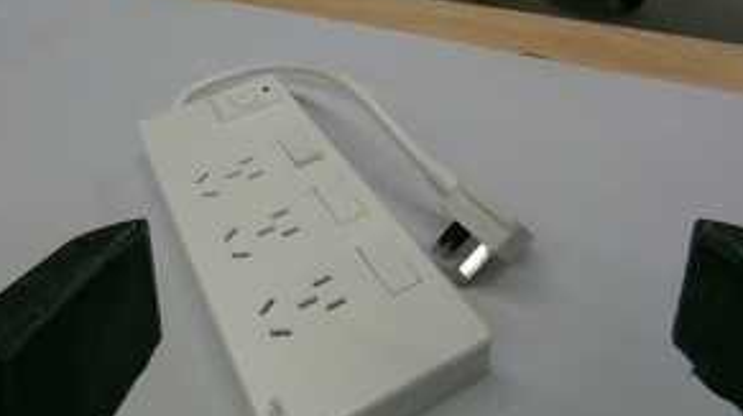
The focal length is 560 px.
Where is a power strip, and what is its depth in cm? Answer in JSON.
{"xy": [356, 335], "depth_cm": 20.2}
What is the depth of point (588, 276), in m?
0.240
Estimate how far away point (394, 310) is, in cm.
20.8
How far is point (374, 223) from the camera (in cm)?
23.9
